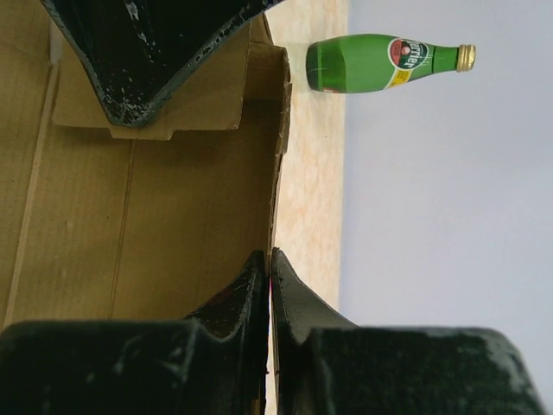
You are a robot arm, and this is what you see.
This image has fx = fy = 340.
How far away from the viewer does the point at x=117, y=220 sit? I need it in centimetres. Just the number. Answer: 17.9
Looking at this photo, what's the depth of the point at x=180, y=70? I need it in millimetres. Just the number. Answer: 105
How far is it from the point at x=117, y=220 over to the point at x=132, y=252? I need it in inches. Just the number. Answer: 0.7
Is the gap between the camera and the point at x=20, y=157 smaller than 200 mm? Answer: Yes.
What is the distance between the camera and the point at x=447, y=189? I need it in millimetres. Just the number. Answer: 585
